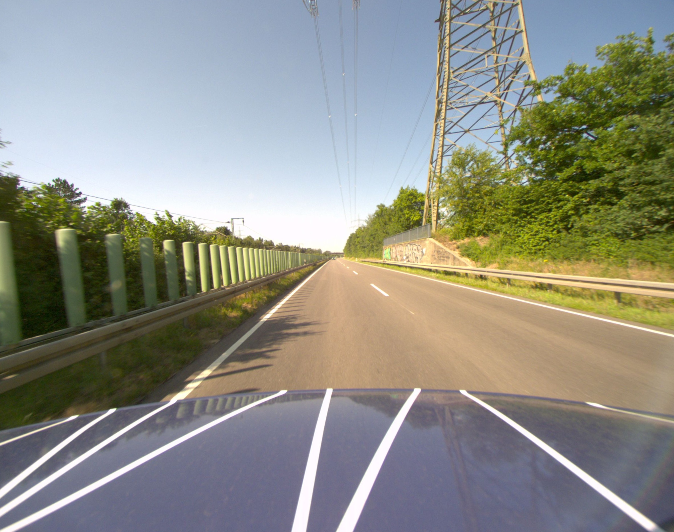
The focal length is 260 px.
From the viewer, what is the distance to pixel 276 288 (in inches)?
501

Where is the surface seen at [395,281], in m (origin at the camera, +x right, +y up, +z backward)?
(3.43, -0.93, -15.47)

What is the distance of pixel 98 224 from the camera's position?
6.76 metres

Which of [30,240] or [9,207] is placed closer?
[9,207]

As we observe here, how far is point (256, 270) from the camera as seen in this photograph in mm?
10989

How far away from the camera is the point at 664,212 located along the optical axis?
28.0 ft

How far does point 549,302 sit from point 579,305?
2.10 ft

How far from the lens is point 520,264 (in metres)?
14.0

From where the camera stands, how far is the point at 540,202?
13636mm

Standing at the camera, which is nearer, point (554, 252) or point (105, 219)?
point (105, 219)

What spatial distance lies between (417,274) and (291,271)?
9305 millimetres

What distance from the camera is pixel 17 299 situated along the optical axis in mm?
4063

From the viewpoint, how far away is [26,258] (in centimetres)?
493

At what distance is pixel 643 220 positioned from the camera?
920 cm

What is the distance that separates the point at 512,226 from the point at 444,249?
421cm

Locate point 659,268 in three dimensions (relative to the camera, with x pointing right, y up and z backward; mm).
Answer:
(9899, -74, -8273)

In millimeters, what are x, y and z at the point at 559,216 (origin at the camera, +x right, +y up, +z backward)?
(10343, 2298, -12334)

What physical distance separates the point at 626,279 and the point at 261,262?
43.6 feet

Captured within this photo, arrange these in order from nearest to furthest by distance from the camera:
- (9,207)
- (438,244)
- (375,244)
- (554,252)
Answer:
(9,207)
(554,252)
(438,244)
(375,244)

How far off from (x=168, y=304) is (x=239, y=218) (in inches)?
1173

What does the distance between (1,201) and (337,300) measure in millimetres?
8273

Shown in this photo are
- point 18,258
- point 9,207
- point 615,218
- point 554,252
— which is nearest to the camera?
point 9,207

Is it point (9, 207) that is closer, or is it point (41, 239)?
point (9, 207)
